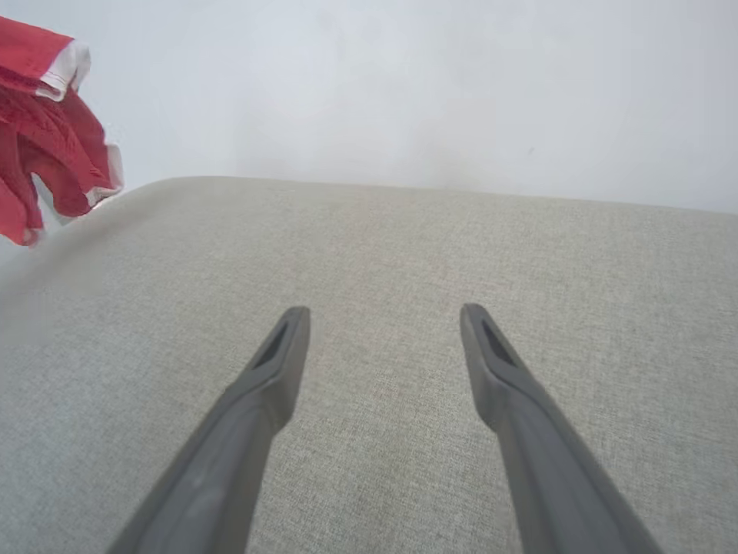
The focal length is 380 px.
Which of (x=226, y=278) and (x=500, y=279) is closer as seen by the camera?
(x=500, y=279)

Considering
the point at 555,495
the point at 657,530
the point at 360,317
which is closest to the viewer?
the point at 555,495

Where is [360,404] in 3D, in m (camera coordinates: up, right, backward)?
(-0.070, -0.004, -0.201)

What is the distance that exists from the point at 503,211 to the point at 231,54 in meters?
0.541

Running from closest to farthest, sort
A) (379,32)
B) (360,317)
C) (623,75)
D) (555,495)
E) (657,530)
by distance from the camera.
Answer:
(555,495) < (657,530) < (360,317) < (623,75) < (379,32)

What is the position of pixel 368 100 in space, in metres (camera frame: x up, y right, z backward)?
(0.261, 0.000, -0.577)

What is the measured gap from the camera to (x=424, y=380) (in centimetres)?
20.4

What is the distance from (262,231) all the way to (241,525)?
33.6 cm

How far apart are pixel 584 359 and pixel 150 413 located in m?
0.256

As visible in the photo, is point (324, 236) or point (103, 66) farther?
point (103, 66)

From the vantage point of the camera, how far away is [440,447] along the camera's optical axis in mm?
174

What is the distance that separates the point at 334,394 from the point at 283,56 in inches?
22.51

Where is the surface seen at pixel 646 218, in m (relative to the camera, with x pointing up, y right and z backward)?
(0.052, 0.241, -0.309)

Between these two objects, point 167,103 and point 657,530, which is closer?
point 657,530

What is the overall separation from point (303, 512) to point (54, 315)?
0.994 ft

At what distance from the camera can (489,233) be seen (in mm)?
315

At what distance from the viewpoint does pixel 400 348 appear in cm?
22.5

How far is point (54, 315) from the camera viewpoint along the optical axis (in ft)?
1.096

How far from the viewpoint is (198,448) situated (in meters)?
0.067

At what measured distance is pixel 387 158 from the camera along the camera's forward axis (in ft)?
2.010

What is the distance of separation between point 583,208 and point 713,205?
24.8 cm

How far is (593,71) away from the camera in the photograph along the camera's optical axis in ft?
1.399

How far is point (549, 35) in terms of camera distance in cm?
42.9
